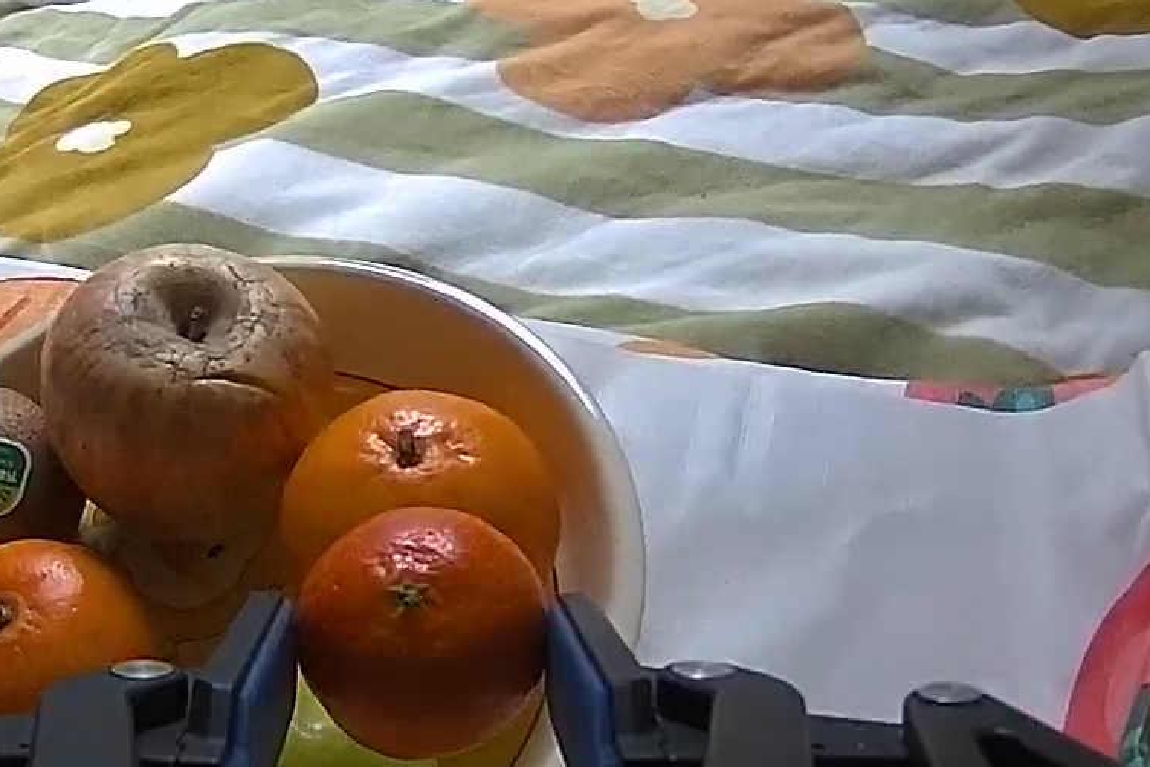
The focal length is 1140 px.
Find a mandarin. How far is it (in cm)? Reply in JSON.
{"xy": [423, 630], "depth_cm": 13.2}
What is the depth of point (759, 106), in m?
0.688
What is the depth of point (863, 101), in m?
0.674
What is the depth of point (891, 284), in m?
0.547
